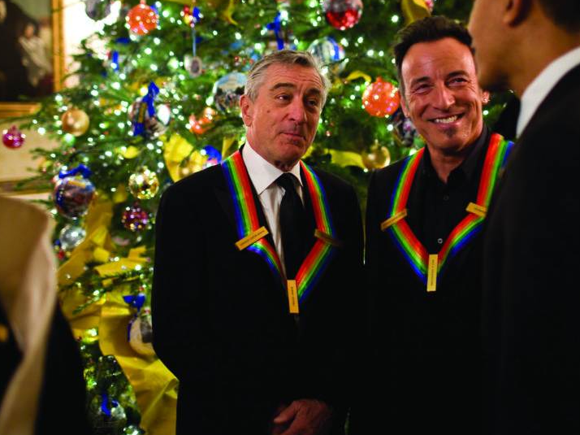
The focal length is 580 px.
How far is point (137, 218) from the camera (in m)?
3.082
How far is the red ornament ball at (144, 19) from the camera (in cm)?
294.5
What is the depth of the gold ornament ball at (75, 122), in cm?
303.9
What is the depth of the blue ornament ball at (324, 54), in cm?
264.3
